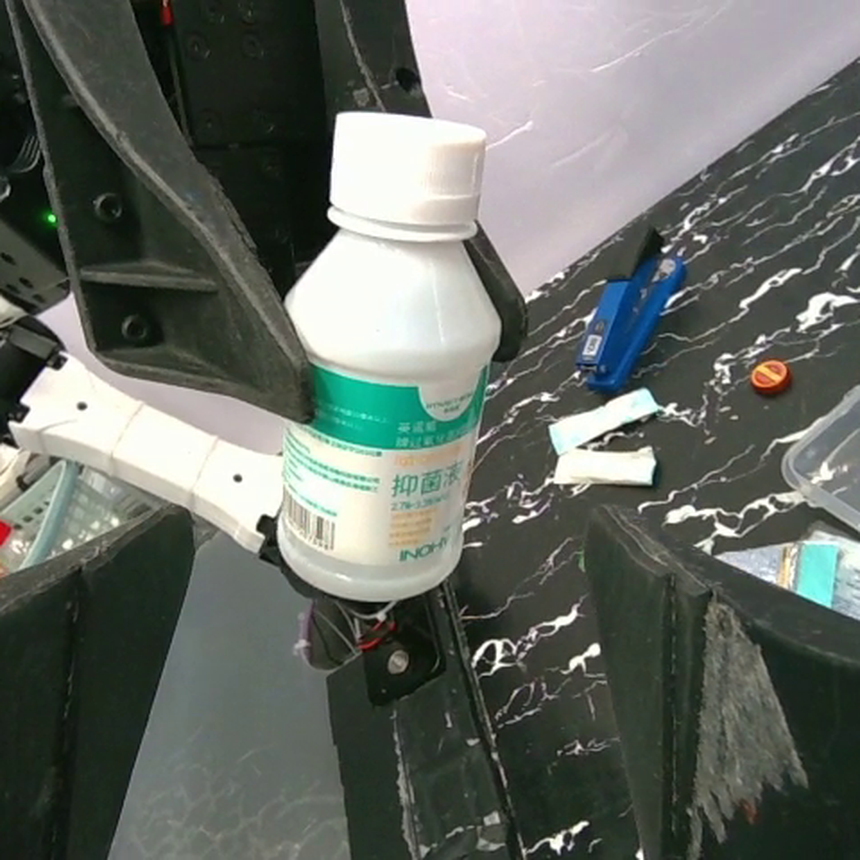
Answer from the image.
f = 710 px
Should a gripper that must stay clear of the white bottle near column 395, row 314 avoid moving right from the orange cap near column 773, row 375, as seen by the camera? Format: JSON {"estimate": "no"}
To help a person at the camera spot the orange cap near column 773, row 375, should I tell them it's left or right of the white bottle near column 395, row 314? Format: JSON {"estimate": "right"}
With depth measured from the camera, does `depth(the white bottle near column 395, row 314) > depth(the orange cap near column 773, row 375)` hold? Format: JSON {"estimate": "no"}
